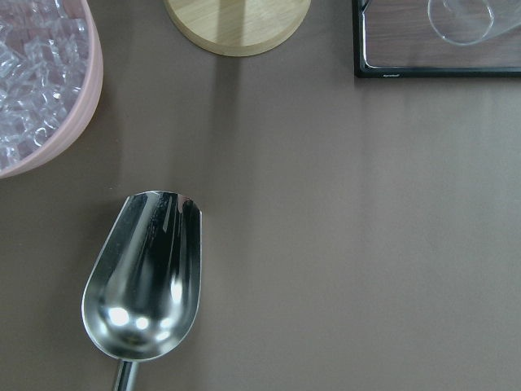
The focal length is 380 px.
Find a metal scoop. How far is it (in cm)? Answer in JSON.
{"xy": [140, 303], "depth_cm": 33.3}
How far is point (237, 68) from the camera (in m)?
0.372
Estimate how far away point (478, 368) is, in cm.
36.4
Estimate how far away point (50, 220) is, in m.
0.358
